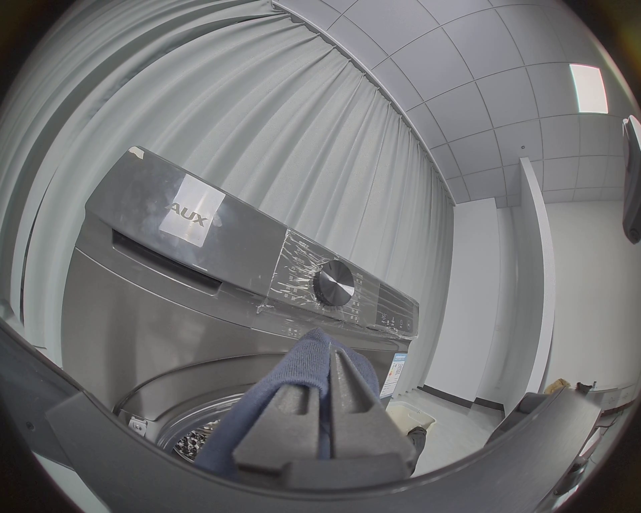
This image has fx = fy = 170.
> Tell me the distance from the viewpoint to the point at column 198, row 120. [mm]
Roughly 533 mm.
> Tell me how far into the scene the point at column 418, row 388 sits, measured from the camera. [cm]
Maybe 174.0 cm.
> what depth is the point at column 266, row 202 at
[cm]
That's 78.2 cm.
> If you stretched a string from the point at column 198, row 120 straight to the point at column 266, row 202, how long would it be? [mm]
The distance is about 501 mm.
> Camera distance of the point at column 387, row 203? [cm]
About 122.9 cm from the camera.
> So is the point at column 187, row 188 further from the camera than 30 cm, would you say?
no
